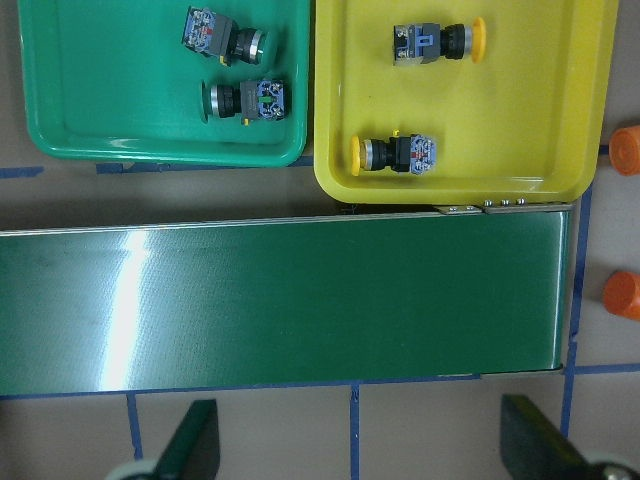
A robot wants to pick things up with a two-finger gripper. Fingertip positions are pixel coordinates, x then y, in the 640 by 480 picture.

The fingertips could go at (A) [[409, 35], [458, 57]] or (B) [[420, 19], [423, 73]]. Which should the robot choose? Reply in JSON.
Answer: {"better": "B", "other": "too_narrow"}

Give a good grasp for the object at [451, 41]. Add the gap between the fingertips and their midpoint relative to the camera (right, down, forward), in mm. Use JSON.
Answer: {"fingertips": [[432, 17], [434, 74]], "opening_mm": 51, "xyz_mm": [100, -177, 429]}

